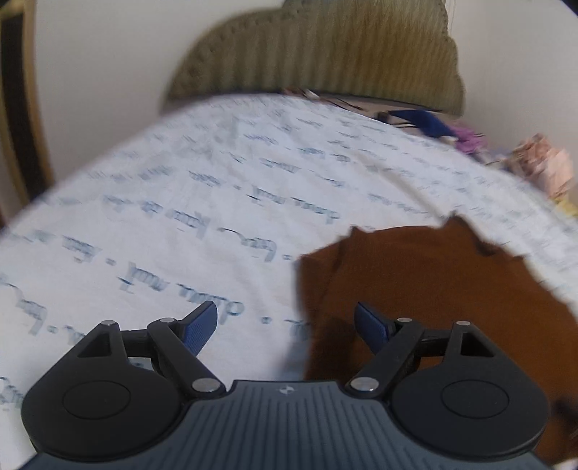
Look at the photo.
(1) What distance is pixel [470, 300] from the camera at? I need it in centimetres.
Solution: 21.0 cm from the camera.
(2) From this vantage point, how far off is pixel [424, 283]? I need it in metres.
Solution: About 0.218 m.
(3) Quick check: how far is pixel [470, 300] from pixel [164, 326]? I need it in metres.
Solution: 0.253 m or so.
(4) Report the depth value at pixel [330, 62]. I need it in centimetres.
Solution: Estimated at 89.7 cm.
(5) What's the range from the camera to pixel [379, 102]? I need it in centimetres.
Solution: It's 117.1 cm away.
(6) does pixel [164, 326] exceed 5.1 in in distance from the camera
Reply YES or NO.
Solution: NO
